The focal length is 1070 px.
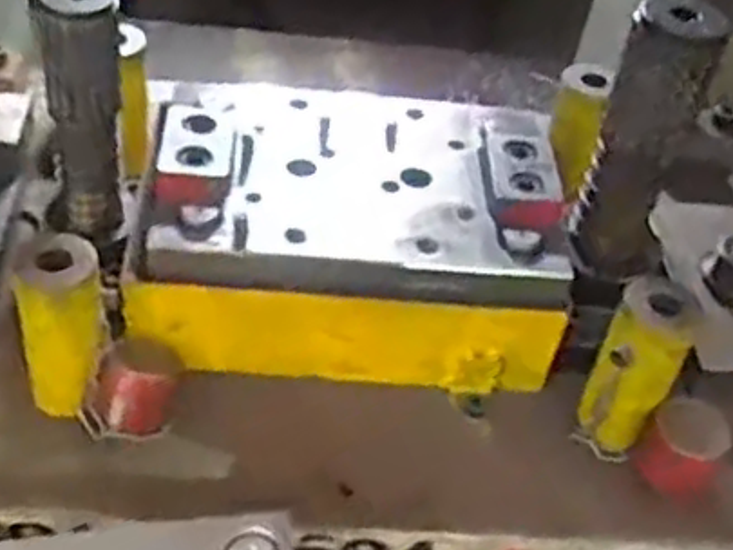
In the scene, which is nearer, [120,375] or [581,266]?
[120,375]

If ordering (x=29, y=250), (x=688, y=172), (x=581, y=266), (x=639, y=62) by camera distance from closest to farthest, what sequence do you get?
(x=29, y=250) → (x=639, y=62) → (x=581, y=266) → (x=688, y=172)

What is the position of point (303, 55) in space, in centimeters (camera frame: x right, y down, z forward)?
(-9.3, -32.0, 156.8)

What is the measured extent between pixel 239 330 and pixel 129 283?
0.064m

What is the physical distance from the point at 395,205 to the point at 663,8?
0.172 meters

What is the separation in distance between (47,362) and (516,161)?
28.0 centimetres

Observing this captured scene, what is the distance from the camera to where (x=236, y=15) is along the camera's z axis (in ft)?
7.800

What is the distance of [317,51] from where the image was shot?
5.239 ft

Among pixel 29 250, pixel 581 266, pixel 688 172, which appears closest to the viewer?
pixel 29 250

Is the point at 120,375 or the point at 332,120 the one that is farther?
the point at 332,120

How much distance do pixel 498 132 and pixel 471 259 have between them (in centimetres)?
11.7

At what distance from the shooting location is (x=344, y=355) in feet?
1.932

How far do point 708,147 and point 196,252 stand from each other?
1.368ft

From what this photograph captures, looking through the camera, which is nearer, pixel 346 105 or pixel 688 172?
pixel 346 105

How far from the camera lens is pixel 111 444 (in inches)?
21.93

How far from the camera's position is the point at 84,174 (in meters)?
0.588

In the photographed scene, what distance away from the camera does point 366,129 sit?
0.637 metres

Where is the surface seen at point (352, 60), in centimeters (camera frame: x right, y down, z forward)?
(-2.2, -31.0, 155.6)

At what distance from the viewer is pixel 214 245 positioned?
1.786ft

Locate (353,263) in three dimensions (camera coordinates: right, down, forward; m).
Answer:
(-0.007, -0.006, 0.550)

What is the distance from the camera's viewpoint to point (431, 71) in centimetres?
153.5

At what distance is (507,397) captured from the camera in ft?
1.979

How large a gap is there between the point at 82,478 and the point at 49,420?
0.128 ft
